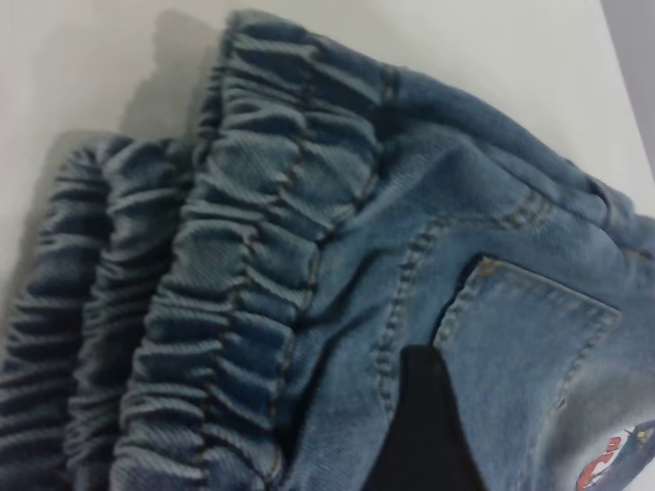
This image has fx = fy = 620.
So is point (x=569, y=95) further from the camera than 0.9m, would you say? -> No.
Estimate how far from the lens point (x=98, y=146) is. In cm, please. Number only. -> 15.1
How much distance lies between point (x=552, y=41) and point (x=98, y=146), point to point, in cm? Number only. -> 28.4
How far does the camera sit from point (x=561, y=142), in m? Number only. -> 0.384
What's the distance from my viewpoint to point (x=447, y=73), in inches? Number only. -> 10.8
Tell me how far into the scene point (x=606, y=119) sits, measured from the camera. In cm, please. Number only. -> 44.4
